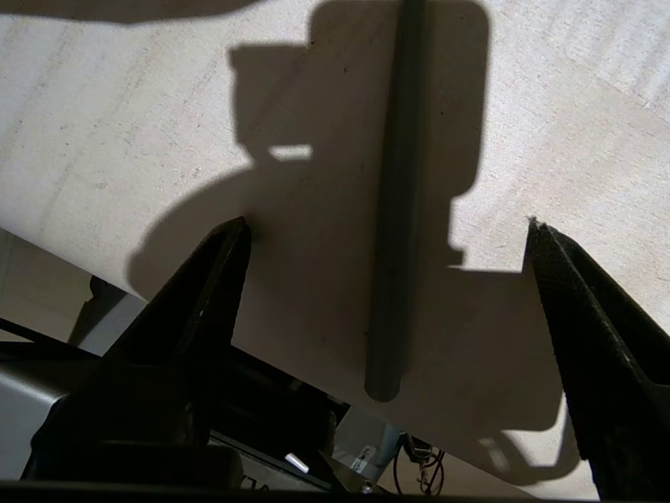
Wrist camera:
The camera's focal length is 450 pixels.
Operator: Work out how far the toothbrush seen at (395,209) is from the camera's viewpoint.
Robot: Approx. 12.0 centimetres.
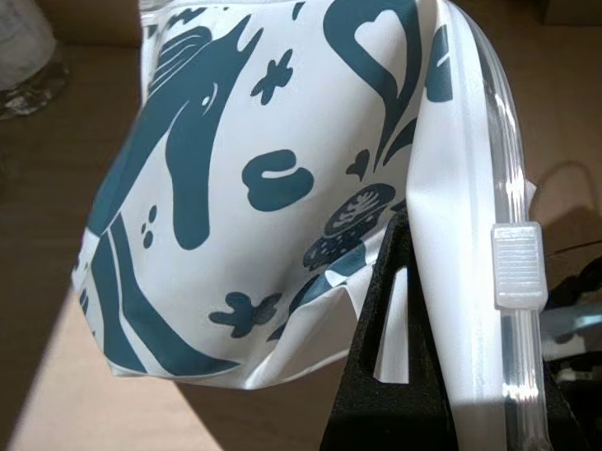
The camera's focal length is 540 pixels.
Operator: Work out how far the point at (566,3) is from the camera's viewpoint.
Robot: Approx. 127.0 centimetres.
